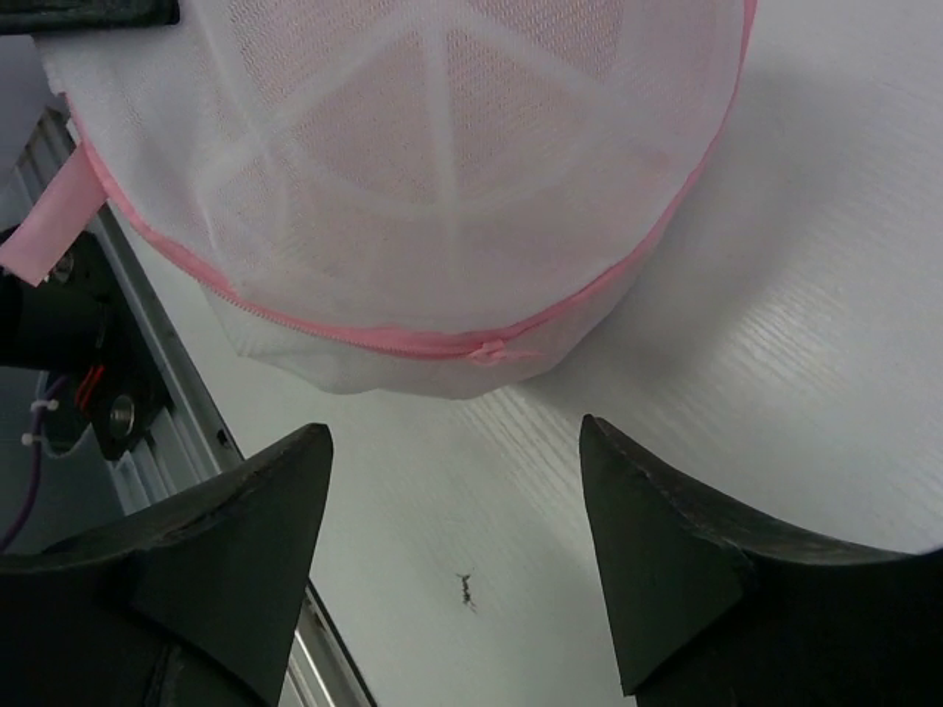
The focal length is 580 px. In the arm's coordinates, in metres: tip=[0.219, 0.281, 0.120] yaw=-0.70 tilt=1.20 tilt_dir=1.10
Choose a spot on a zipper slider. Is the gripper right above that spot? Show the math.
Zipper slider: at (486, 352)
Spot straight below the gripper: (584, 459)
Gap right in the picture ≈ 0.006 m (measured parallel to the ground, though from here the point appears left of the landing spot)
Gap up in the picture ≈ 0.022 m
Picture right, in the arm's axes = (cos(yaw), sin(yaw)) = (cos(-0.70), sin(-0.70)) = (0.765, -0.644)
Picture up, in the arm's axes = (-sin(yaw), cos(yaw)) = (0.644, 0.765)
Move = gap right × picture right + gap up × picture up = 0.006 × (0.765, -0.644) + 0.022 × (0.644, 0.765) = (0.019, 0.013) m
Goal = tip + move = (0.219, 0.281) + (0.019, 0.013) = (0.238, 0.294) m
Length of the move = √(0.019² + 0.013²) = 0.023 m
Lined up (within 0.02 m)? 0.023 ≥ 0.02, so no
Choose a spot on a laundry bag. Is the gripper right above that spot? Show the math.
Laundry bag: at (444, 177)
Spot straight below the gripper: (584, 459)
Gap right in the picture ≈ 0.017 m (measured parallel to the ground, though from here the point appears left of the landing spot)
Gap up in the picture ≈ 0.053 m
Picture right, in the arm's axes = (cos(yaw), sin(yaw)) = (cos(-0.70), sin(-0.70)) = (0.765, -0.644)
Picture up, in the arm's axes = (-sin(yaw), cos(yaw)) = (0.644, 0.765)
Move = gap right × picture right + gap up × picture up = 0.017 × (0.765, -0.644) + 0.053 × (0.644, 0.765) = (0.047, 0.030) m
Goal = tip + move = (0.219, 0.281) + (0.047, 0.030) = (0.266, 0.311) m
Length of the move = √(0.047² + 0.030²) = 0.056 m
Lined up (within 0.02 m)? 0.056 ≥ 0.02, so no
